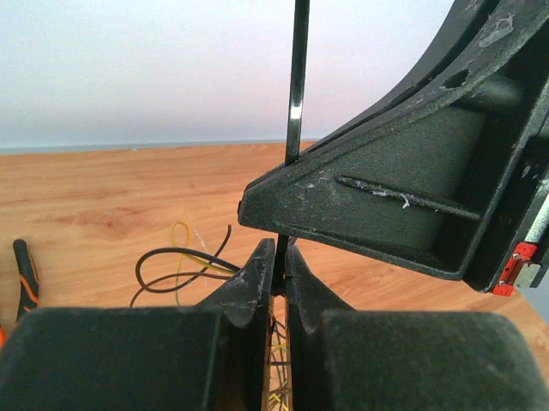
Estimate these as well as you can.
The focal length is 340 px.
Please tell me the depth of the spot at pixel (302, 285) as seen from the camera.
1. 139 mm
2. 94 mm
2
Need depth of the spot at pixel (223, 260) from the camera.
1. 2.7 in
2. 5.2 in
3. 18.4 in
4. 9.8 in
3
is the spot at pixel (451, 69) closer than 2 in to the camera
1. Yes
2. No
2
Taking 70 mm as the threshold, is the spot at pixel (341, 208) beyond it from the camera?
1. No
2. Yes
2
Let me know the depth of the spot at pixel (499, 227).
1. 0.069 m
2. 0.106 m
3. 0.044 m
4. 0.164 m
2
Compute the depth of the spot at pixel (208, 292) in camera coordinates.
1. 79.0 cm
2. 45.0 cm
2
